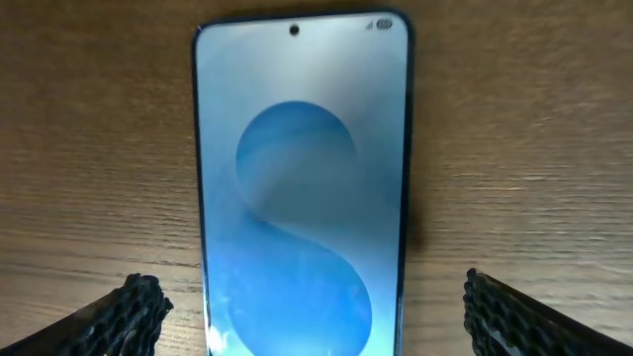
Q: Along the gripper's own up/down axis, how far is the phone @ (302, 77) from the gripper's pointing line? Tell me briefly.
A: Move 55 millimeters up.
Q: What depth does the camera see the phone at? Tell me briefly.
A: Looks like 109 millimeters.
Q: What lateral correction lines the TCP up with the phone? Tell me briefly.
A: Roughly 4 millimeters to the left for the phone.
